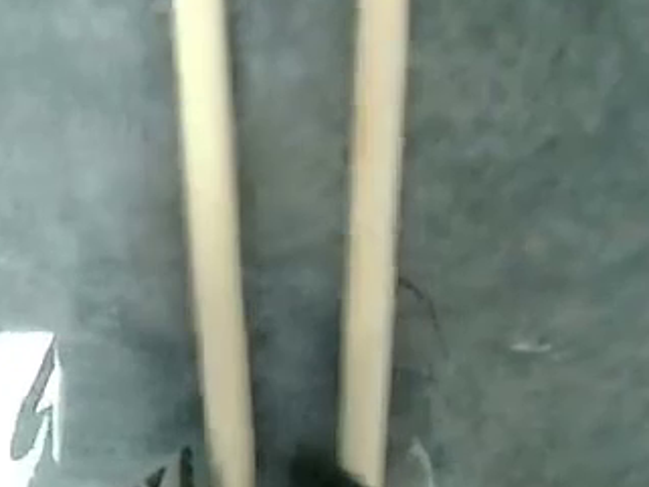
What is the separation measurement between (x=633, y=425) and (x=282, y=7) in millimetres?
72

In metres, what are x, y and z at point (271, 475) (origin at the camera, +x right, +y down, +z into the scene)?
(-0.007, 0.032, 0.122)

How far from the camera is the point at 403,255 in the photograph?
0.118 m

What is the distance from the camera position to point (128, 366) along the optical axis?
117 mm

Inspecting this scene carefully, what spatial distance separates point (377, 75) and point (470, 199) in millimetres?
19

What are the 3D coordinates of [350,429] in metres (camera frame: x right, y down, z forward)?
(0.004, 0.025, 0.122)

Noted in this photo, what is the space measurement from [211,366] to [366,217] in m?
0.028

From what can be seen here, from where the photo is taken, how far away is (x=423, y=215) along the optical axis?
11.7cm

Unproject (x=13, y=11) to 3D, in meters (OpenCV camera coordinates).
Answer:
(-0.036, -0.027, 0.108)

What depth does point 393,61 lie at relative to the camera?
0.113m

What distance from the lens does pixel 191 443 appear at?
12.0 cm

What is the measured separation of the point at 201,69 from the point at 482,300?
0.046 meters

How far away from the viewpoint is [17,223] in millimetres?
112

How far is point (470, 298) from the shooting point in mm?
120

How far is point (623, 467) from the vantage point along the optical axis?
0.127 meters

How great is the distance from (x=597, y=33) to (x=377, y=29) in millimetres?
27

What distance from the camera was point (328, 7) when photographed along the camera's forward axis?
112 mm

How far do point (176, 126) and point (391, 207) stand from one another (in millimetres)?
28
